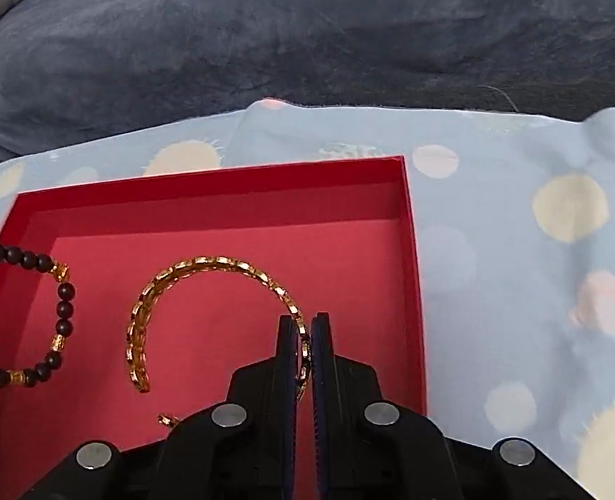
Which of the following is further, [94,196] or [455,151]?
[455,151]

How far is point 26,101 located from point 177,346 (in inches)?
30.62

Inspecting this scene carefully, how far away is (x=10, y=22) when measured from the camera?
75.7 centimetres

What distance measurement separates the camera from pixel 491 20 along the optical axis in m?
0.594

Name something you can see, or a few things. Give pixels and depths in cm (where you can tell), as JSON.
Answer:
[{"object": "gold chain bangle", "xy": [187, 269]}, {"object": "red box", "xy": [232, 235], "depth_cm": 25.0}]

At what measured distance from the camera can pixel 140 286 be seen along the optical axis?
0.797ft

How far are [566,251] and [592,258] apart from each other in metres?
0.017

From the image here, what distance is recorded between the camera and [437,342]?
0.650 feet

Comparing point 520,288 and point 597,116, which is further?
point 597,116

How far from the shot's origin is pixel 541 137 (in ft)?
0.825

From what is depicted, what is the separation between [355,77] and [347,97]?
41 mm

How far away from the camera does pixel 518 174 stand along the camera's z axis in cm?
24.1

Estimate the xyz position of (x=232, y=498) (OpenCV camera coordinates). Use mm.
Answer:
(-13, 46, 69)

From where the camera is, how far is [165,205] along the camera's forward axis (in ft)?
0.784

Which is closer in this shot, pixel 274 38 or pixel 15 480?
pixel 15 480

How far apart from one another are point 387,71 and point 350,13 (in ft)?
0.389

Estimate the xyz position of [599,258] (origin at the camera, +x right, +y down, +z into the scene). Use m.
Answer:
(0.153, 0.007, 0.191)

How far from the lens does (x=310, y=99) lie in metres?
0.723
